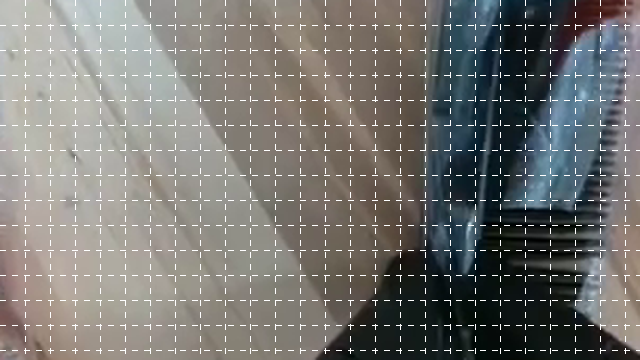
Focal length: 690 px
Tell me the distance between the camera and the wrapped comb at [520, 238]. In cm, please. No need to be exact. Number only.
9
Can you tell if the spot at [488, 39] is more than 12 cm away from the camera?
no
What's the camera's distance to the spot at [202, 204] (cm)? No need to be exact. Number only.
10
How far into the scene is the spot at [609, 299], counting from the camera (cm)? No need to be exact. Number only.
10
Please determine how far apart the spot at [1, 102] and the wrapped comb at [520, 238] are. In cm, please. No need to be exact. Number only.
7
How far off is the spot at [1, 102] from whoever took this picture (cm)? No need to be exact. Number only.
10
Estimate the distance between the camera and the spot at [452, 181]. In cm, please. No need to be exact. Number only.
9
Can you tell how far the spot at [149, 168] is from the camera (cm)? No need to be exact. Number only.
10
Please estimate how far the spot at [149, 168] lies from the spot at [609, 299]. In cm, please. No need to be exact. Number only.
7
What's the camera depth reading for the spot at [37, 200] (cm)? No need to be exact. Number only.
10
